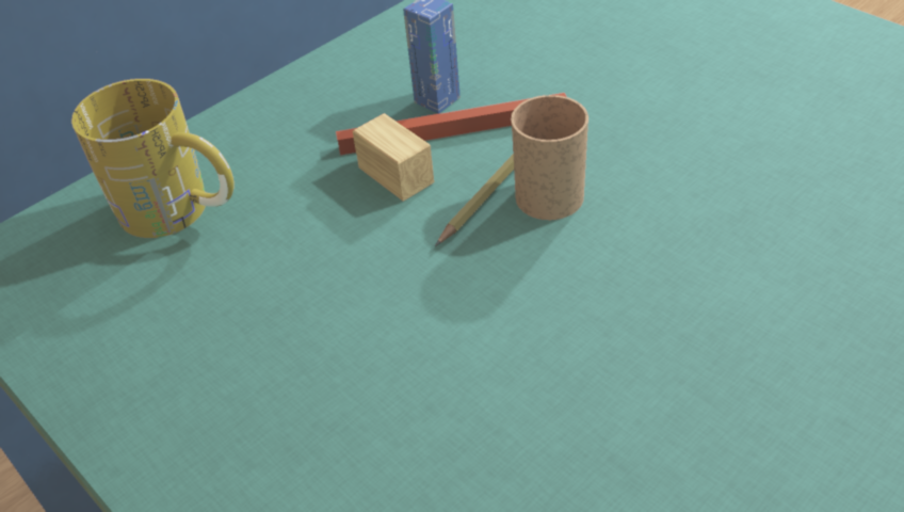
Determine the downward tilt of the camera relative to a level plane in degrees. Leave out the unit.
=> 45
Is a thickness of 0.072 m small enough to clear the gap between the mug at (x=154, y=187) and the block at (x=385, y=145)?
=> yes
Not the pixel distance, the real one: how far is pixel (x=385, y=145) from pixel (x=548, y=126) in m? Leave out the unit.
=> 0.124
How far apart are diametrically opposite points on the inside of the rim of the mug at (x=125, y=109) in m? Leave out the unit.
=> 0.071
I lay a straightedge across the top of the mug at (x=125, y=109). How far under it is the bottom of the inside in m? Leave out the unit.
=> 0.088
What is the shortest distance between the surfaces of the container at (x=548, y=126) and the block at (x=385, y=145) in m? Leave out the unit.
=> 0.065
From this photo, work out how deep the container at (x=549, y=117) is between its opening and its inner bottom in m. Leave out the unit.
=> 0.072
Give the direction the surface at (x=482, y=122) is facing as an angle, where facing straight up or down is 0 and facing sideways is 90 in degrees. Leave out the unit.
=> 90
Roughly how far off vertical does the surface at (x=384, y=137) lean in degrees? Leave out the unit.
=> 90
